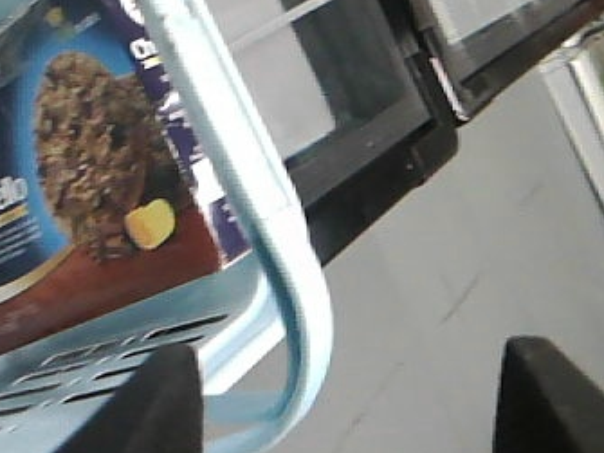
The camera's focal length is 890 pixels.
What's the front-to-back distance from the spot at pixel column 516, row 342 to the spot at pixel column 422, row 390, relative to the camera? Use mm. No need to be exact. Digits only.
2209

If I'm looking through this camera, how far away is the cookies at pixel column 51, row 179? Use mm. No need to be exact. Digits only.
354

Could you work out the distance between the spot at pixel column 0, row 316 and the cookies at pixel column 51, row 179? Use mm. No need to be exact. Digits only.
67

